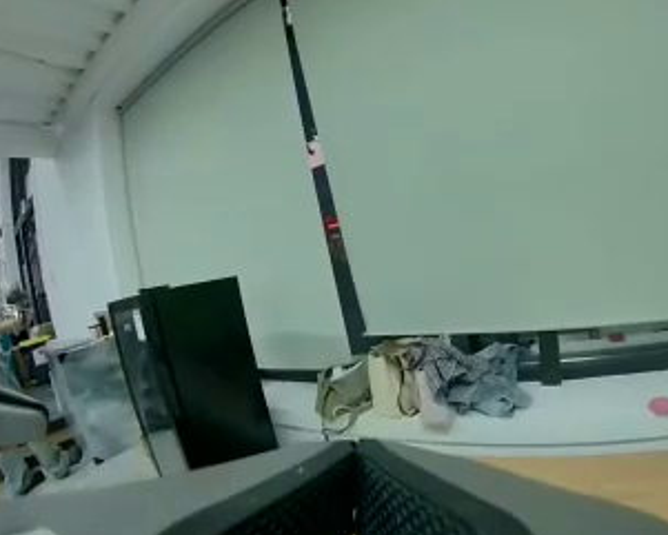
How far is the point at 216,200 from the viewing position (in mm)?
1813

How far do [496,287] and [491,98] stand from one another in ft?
2.218

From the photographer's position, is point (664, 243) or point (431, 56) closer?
point (664, 243)

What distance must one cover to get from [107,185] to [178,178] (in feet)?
2.489

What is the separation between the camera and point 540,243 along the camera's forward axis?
1015 millimetres

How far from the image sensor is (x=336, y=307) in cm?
151.9

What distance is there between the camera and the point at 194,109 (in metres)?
1.819

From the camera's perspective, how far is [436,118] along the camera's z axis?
3.746 feet

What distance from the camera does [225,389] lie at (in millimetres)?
1166

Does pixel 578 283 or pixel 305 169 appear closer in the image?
pixel 578 283

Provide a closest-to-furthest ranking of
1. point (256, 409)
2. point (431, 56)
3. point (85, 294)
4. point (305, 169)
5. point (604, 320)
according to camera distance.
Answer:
point (604, 320) → point (431, 56) → point (256, 409) → point (305, 169) → point (85, 294)

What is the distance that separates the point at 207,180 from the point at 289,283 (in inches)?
31.07

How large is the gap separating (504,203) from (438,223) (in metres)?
0.258

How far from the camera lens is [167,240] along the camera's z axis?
2140mm

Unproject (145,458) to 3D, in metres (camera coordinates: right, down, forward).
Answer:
(-1.261, 1.246, 1.879)

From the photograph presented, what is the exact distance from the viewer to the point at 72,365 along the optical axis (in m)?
1.864

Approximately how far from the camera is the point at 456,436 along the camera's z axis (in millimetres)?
1024

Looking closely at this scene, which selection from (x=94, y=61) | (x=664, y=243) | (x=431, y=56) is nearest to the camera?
(x=664, y=243)

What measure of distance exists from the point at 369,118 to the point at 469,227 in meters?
0.594

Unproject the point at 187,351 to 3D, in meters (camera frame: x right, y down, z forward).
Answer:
(-0.496, 0.282, 1.066)

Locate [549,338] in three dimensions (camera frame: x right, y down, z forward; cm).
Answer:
(78.3, 26.0, 106.3)

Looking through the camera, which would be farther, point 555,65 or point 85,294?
point 85,294

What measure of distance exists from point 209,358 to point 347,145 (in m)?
1.001
